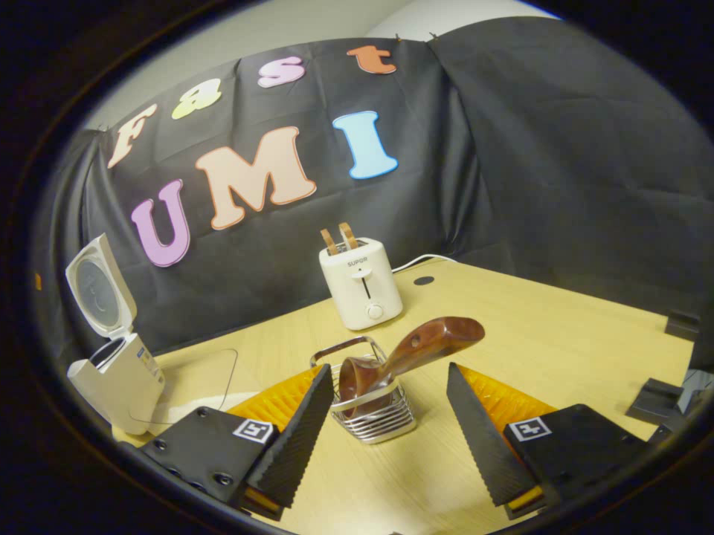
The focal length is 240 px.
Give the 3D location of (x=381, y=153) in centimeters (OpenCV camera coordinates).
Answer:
(6.9, -42.8, 70.0)

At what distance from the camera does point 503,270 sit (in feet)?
2.61

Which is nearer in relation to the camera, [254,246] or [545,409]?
[545,409]

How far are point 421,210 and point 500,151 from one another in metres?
0.44

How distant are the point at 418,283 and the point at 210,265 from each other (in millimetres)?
632

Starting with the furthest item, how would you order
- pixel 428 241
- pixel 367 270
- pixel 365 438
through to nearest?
1. pixel 428 241
2. pixel 367 270
3. pixel 365 438

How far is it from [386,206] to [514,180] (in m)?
0.50

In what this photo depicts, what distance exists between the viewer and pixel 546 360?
0.647 ft

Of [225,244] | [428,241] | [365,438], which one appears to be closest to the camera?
[365,438]

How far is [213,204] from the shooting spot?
2.059 ft

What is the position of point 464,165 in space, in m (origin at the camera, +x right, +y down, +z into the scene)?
(0.383, -0.439, 0.742)

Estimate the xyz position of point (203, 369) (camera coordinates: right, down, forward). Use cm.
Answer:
(-37.0, 25.8, 41.8)

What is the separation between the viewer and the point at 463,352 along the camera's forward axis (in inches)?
10.95

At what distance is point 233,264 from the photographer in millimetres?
677

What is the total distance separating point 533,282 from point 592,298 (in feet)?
0.45

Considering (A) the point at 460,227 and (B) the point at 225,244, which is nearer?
(B) the point at 225,244

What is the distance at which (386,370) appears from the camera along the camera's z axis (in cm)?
16.6

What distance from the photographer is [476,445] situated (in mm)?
66

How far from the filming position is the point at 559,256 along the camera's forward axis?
60.1 centimetres

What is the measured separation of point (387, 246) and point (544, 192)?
595 mm

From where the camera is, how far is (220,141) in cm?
59.1

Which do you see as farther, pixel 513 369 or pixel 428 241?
pixel 428 241

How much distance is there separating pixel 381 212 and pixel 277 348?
0.52 metres
